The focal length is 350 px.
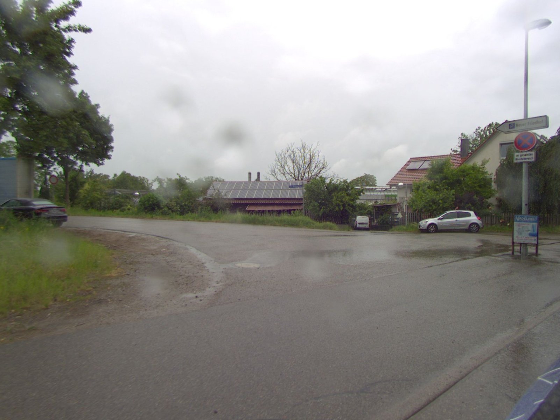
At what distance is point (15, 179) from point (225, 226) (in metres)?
22.5

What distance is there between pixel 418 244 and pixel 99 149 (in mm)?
26139

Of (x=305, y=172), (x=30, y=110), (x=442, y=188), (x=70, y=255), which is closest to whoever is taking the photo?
(x=70, y=255)

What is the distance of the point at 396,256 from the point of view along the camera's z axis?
10.1m

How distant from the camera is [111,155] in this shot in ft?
102

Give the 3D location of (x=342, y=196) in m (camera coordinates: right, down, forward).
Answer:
(4.93, -1.03, 27.81)

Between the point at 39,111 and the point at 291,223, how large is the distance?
14.1 metres

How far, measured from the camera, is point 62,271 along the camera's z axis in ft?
20.8

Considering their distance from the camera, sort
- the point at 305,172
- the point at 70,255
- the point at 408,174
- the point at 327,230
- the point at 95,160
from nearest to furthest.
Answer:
1. the point at 70,255
2. the point at 327,230
3. the point at 95,160
4. the point at 408,174
5. the point at 305,172

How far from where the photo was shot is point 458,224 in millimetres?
23940

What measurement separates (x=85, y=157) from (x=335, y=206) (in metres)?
20.5

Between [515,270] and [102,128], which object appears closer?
[515,270]

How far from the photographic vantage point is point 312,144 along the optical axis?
39342 mm

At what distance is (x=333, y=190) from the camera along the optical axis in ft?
95.5

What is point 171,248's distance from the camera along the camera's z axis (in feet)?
35.7

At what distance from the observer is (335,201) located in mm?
27530

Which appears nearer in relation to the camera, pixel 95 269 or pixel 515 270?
pixel 95 269

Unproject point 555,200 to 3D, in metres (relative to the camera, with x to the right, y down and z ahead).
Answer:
(18.75, -0.66, 24.25)

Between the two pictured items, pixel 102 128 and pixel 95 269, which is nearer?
pixel 95 269

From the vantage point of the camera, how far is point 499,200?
29850mm

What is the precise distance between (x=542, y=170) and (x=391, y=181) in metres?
13.8

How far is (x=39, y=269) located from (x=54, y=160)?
2547 cm

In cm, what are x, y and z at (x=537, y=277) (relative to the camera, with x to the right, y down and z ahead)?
(540, 135, 748)
